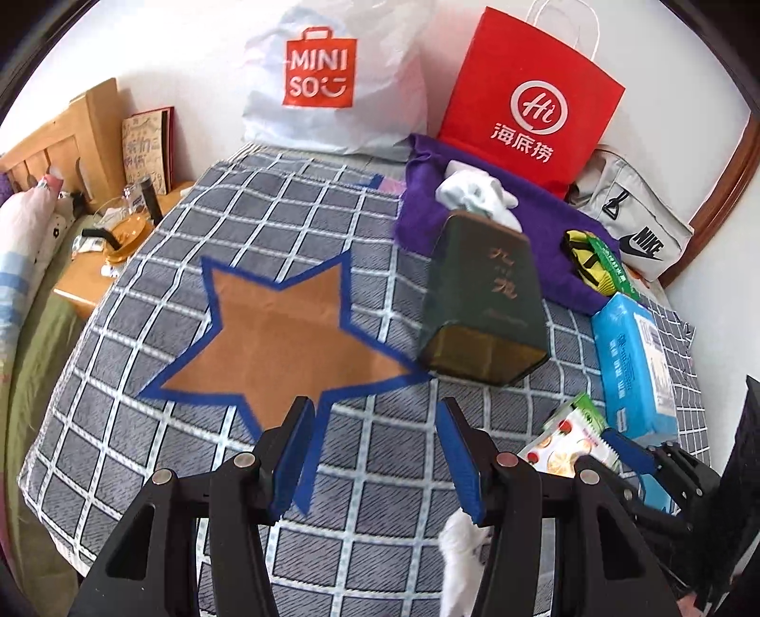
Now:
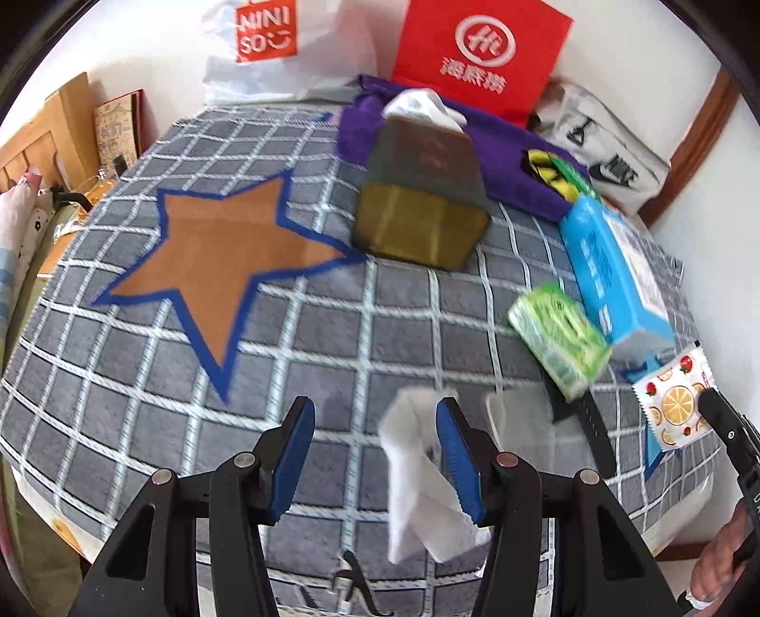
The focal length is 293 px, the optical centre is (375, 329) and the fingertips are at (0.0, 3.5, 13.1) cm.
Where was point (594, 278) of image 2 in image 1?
[617, 379]
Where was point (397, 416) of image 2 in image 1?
[453, 524]
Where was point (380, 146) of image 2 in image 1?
[447, 259]
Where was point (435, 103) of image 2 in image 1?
[496, 191]
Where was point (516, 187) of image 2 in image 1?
[559, 285]
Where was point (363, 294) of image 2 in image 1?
[427, 414]
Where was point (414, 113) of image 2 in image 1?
[475, 204]
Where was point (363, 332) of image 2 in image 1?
[427, 452]
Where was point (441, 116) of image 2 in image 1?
[502, 211]
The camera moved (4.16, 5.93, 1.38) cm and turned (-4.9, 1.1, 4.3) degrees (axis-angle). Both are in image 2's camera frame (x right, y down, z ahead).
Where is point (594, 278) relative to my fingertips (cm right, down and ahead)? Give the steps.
Same point in image 1: (617, 379)
Lens distortion: too large to triangulate
Depth ≈ 20.8 cm
Right of the camera ≈ 19.8 cm
Down from the camera ≈ -4.6 cm
From the fingertips = (right, down, depth) − fingertips = (19.8, -4.6, 20.8) − (0.0, 3.5, 13.1) = (19.8, -8.1, 7.7) cm
Is that point where the fingertips would close? no
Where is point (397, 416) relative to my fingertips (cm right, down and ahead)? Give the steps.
Same point in image 1: (453, 524)
Lens distortion: too large to triangulate
Depth ≈ 13.7 cm
Right of the camera ≈ 1.1 cm
Down from the camera ≈ 4.2 cm
From the fingertips = (right, down, depth) − fingertips = (1.1, 4.2, 13.7) − (0.0, 3.5, 13.1) = (1.1, 0.7, 0.6) cm
Is that point where the fingertips would close? yes
